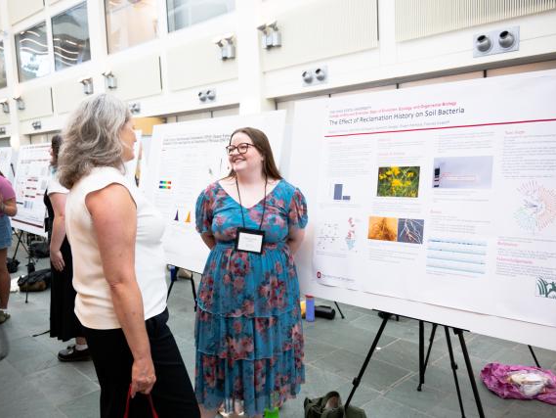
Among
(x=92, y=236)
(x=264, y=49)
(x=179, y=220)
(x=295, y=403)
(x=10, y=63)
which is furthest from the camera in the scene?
(x=10, y=63)

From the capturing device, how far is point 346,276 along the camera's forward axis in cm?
201

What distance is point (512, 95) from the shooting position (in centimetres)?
158

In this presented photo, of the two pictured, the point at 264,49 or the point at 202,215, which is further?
the point at 264,49

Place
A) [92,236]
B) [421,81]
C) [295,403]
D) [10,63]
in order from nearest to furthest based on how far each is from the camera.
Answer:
[92,236] → [295,403] → [421,81] → [10,63]

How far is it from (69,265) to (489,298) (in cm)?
265

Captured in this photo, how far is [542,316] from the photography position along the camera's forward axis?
150 cm

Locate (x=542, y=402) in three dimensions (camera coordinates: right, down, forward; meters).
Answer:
(1.57, 1.15, 2.46)

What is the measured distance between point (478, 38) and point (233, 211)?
3.69m

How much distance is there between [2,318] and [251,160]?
3343 mm

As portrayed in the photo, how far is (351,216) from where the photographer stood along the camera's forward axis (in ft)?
6.57

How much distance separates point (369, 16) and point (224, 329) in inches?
177

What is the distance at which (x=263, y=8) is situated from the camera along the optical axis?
6228 millimetres

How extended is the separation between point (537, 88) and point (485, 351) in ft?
7.76

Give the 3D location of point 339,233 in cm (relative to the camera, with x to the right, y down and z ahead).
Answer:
(30, 12, 204)

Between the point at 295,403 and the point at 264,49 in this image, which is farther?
the point at 264,49

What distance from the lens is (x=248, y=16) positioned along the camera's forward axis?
6.29m

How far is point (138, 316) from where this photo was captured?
123cm

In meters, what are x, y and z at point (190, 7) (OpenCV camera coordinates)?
(-1.55, -3.55, 7.40)

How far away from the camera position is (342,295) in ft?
6.63

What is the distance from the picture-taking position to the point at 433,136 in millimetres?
1768

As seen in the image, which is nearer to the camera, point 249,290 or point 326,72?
point 249,290

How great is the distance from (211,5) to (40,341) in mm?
5791
